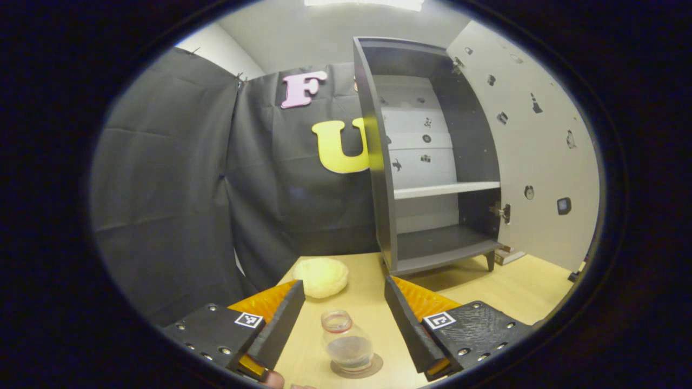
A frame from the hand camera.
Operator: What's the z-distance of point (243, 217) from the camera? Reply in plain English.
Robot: Point (243, 217) sits about 0.794 m away.
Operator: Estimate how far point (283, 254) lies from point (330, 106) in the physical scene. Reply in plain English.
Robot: I'd say 0.957 m.
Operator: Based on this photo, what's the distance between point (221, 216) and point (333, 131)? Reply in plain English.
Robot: Close to 0.753 m.
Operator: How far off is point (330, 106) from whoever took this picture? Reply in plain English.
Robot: Looks like 0.830 m.
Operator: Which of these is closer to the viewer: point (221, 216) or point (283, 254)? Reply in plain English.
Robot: Going with point (221, 216).
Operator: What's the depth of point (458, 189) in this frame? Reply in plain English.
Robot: 0.375 m.
